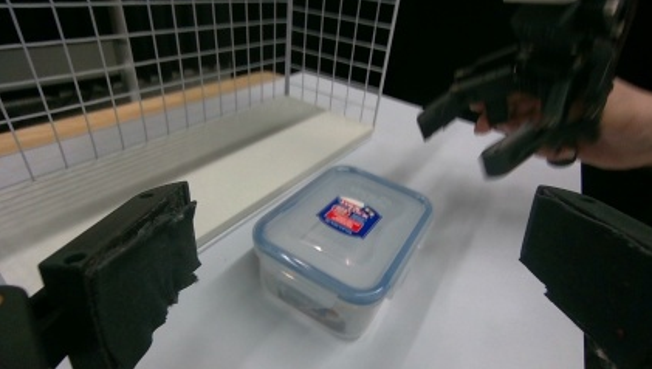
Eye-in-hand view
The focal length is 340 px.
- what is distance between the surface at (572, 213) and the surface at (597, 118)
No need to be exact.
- Somewhere around 204 millimetres.
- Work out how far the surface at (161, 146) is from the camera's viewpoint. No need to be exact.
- I'd say 351 millimetres.
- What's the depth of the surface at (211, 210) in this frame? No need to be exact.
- Roughly 279 millimetres.
